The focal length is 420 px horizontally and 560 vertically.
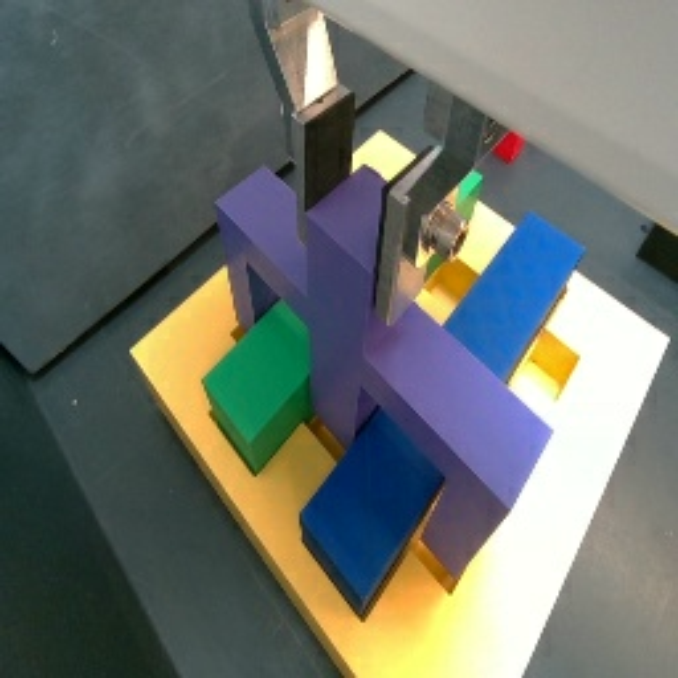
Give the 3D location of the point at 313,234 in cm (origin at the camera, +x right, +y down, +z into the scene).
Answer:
(-0.6, -2.8, 14.4)

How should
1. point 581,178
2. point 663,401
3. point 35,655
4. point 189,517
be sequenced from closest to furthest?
point 35,655 < point 189,517 < point 663,401 < point 581,178

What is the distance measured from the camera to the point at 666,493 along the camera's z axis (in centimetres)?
26.0

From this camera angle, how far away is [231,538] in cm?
24.6

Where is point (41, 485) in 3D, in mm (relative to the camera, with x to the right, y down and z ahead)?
(-151, 56, 213)

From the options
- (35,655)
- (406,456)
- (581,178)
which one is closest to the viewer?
(35,655)

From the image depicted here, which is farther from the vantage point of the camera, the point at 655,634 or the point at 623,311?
the point at 623,311

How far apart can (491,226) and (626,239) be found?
6.59 inches

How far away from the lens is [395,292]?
12.6cm

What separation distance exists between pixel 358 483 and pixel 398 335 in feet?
0.169

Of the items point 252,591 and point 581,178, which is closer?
point 252,591

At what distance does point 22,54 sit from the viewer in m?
0.278

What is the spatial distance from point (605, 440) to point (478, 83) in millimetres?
205

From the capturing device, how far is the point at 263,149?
14.74 inches

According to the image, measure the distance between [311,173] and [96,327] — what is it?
25.2 centimetres

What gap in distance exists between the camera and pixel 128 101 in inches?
12.35

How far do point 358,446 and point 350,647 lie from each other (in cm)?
6.3

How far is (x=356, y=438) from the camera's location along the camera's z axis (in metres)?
0.200

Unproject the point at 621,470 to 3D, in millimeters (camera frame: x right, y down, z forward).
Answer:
(189, 63, 267)

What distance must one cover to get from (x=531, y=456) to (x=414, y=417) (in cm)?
4.0

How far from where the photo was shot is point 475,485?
0.139m

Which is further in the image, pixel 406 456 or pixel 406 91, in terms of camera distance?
pixel 406 91

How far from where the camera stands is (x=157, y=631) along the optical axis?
224 millimetres
